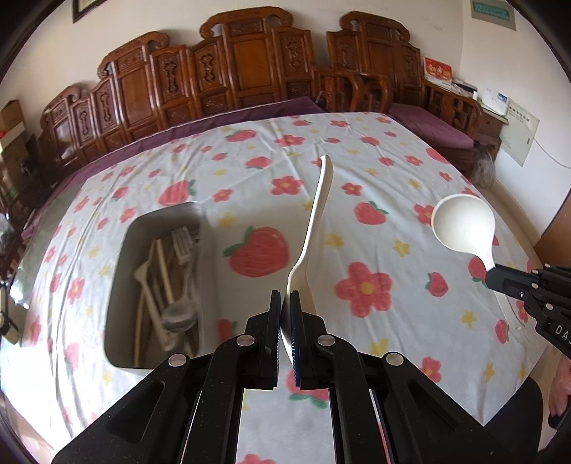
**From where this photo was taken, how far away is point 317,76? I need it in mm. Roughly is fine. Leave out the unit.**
923

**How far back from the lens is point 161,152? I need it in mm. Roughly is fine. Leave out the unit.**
522

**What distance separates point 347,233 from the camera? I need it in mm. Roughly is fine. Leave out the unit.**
289

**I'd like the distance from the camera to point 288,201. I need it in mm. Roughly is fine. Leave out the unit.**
336

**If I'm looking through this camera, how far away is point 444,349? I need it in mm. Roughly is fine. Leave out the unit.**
175

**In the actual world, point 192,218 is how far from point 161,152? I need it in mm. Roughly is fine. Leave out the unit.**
398

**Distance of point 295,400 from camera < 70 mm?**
no

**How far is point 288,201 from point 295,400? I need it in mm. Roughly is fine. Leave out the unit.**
270

